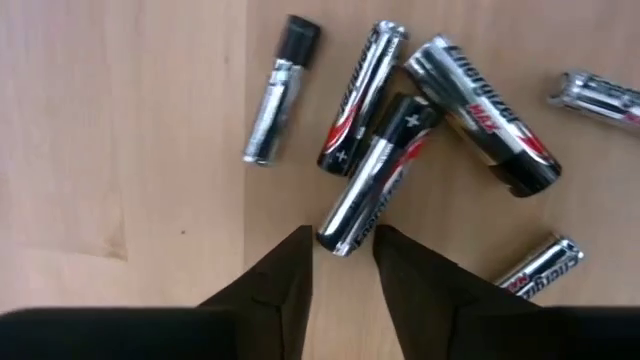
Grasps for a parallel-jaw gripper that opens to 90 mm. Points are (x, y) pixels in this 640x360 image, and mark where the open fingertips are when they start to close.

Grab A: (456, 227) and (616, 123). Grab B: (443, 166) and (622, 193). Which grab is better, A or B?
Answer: A

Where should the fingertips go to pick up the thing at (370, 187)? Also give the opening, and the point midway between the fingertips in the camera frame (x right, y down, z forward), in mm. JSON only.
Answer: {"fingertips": [[273, 212], [531, 49]], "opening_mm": 79, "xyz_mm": [17, -11, 87]}

